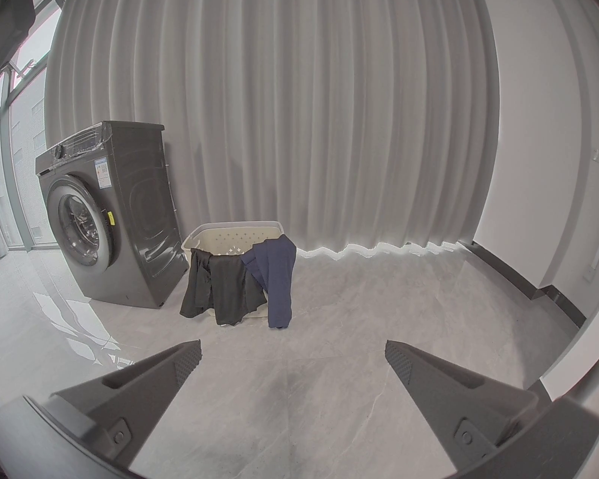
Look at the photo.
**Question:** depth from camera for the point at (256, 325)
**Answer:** About 0.781 m.

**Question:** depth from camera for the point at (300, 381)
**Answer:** About 0.565 m.

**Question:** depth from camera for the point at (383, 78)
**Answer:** About 0.898 m.

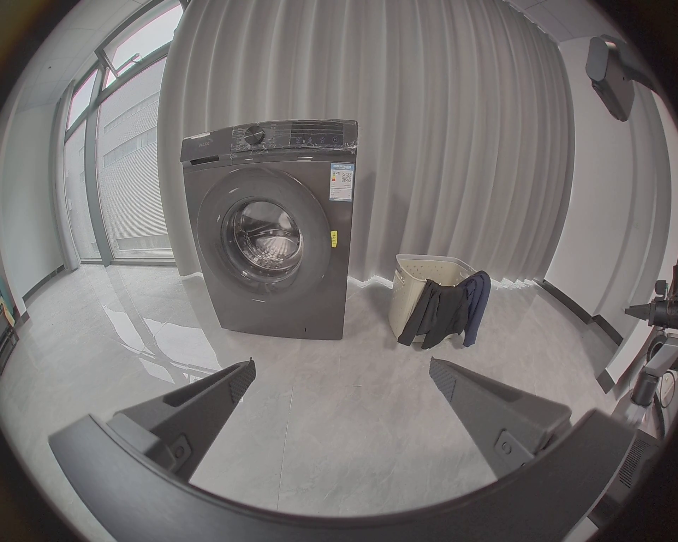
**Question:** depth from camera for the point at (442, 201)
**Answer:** About 1.052 m.

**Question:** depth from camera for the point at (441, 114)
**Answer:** About 0.810 m.

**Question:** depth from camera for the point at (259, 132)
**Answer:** About 0.429 m.

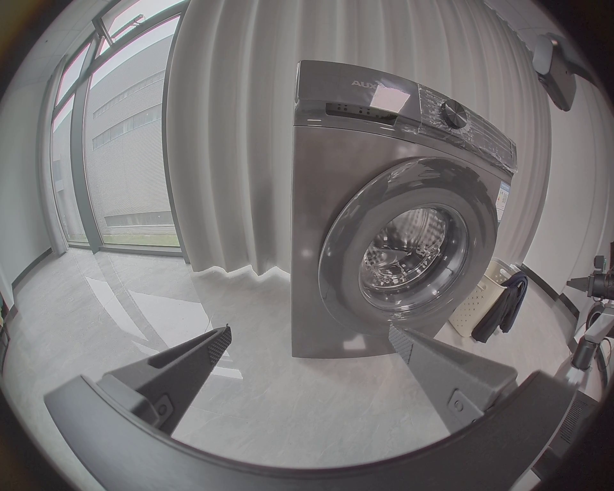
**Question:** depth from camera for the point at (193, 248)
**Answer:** About 0.906 m.

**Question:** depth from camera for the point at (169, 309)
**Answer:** About 0.704 m.

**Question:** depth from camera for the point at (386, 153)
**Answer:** About 0.255 m.

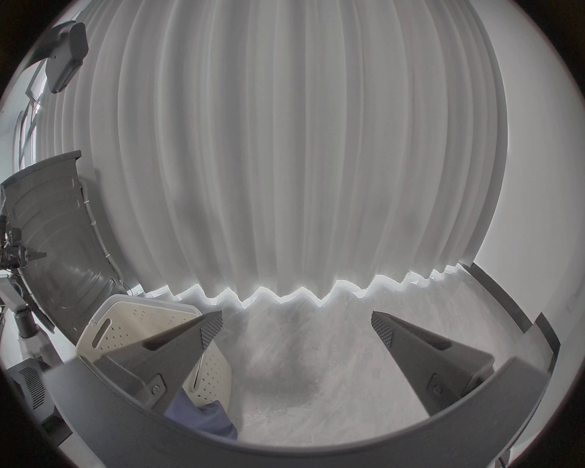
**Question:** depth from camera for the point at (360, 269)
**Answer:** About 0.759 m.

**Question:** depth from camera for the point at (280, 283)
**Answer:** About 0.733 m.

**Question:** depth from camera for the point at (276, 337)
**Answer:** About 0.605 m.

